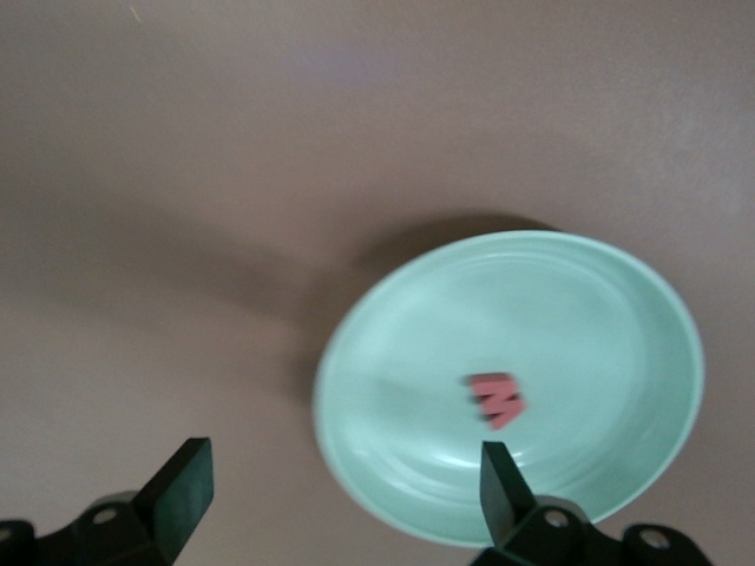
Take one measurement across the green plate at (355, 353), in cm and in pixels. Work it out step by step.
True size ≈ 19.8 cm
Opposite edges: (315, 428), (701, 343)
Size in the image = sqrt((701 - 315)^2 + (428 - 343)^2) = 395 px
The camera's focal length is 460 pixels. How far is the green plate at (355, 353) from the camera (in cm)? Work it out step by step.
Distance = focal length * true size / size in the image = 460 * 19.8 / 395 = 23.1 cm
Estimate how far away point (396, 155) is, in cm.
21.5
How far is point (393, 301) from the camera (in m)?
0.228
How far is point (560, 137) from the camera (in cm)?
21.2
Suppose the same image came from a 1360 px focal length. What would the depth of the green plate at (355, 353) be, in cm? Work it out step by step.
Distance = focal length * true size / size in the image = 1360 * 19.8 / 395 = 68.2 cm
